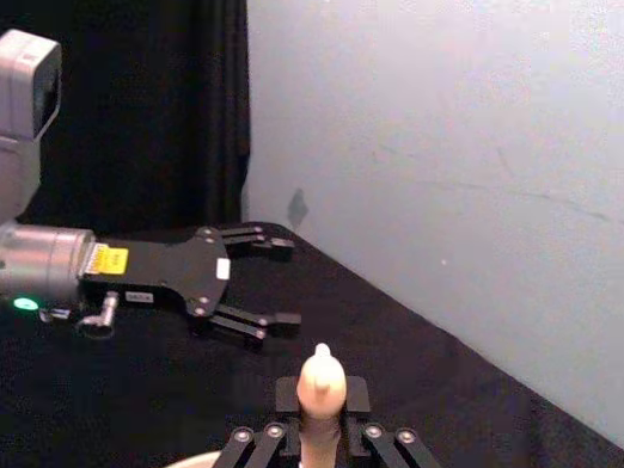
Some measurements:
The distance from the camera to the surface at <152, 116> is 90.0 centimeters.
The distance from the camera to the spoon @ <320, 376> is 14.1 centimeters.
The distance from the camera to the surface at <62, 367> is 42.0 centimeters.
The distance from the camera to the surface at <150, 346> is 46.6 centimeters.
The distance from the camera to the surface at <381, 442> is 12.8 centimeters.
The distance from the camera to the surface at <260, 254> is 37.5 centimeters.
